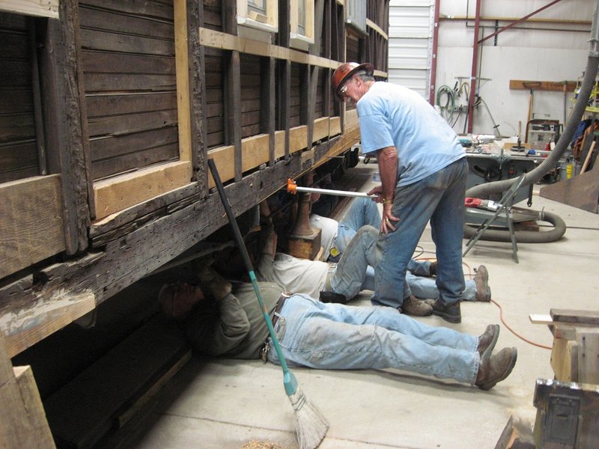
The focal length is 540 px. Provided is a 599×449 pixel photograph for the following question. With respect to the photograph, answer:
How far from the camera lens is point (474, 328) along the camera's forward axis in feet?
13.8

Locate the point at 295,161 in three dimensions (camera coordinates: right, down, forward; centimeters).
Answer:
(-4, -54, 462)

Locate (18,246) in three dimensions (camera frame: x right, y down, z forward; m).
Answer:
(-0.83, 0.07, 1.61)

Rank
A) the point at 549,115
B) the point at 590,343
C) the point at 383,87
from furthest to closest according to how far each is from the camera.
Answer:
the point at 549,115
the point at 383,87
the point at 590,343

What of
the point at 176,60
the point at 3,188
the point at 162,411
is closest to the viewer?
the point at 3,188

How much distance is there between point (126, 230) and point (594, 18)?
22.5 ft

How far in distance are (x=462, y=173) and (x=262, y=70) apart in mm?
1656

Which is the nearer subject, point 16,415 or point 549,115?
point 16,415

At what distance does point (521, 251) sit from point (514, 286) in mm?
1245

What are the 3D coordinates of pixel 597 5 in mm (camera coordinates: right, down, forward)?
(3671, -2702, 6703)

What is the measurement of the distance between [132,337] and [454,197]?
2535mm

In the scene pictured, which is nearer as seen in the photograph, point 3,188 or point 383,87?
point 3,188

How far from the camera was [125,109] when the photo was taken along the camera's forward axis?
88.4 inches

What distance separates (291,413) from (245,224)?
5.20 ft

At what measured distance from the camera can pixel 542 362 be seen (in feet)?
12.0

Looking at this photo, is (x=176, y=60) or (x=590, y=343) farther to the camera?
(x=176, y=60)

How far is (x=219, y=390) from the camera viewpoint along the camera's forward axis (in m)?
3.28

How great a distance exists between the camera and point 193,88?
263cm

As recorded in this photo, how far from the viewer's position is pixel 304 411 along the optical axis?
2807 mm

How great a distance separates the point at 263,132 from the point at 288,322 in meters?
1.38

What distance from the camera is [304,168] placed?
194 inches

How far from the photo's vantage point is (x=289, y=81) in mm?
4125

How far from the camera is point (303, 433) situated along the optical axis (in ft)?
8.93
